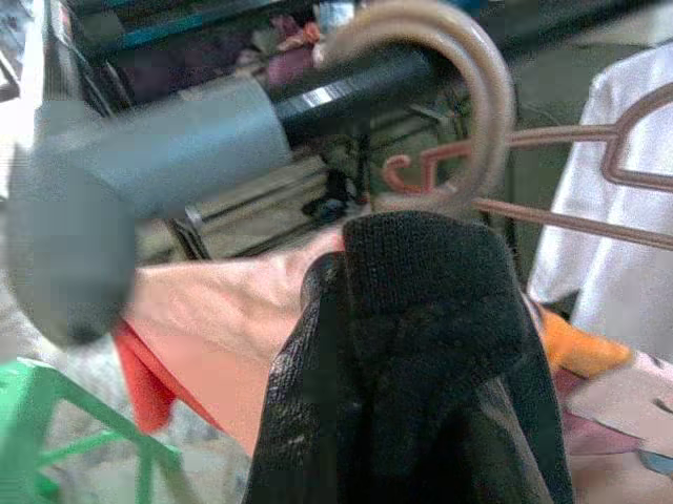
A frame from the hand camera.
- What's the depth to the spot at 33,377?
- About 68.6 centimetres.
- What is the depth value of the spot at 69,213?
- About 8.0 centimetres.
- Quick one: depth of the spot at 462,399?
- About 5.8 centimetres.
